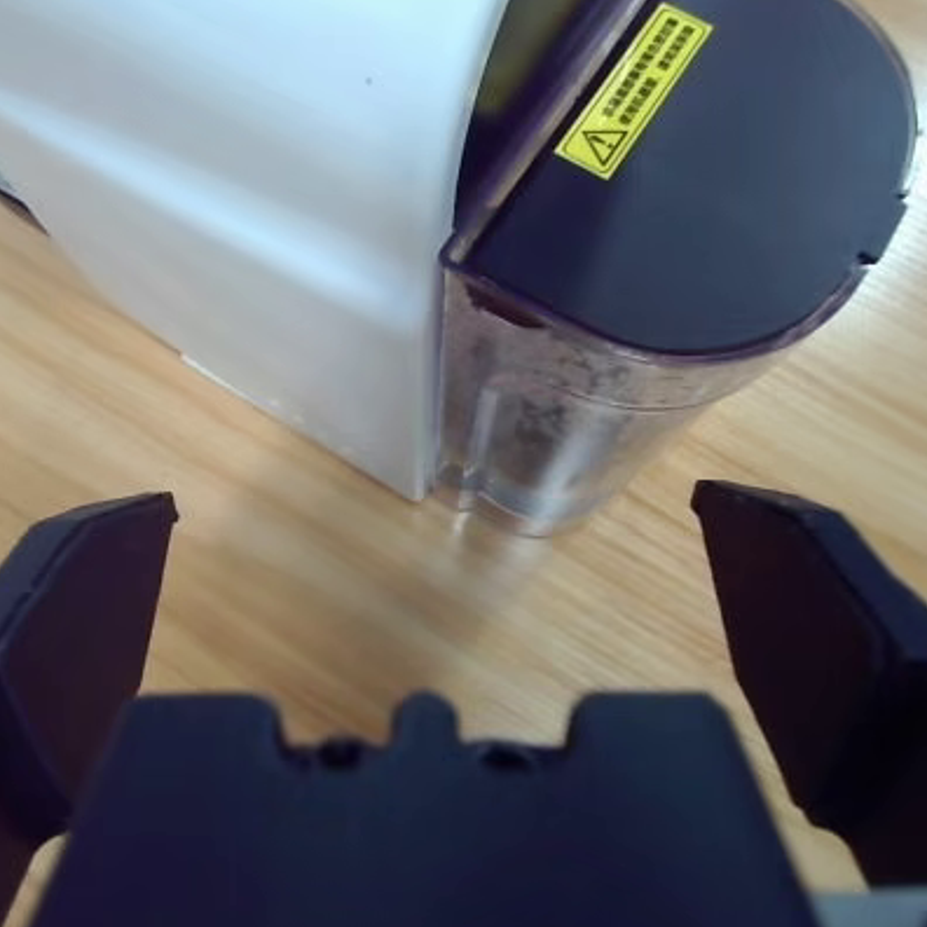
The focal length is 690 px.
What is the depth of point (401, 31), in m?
0.104
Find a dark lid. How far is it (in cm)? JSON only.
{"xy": [708, 162], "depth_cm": 13.6}
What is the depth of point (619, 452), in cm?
18.8
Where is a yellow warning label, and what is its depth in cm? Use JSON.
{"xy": [633, 92], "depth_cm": 14.0}
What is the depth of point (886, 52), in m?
0.141
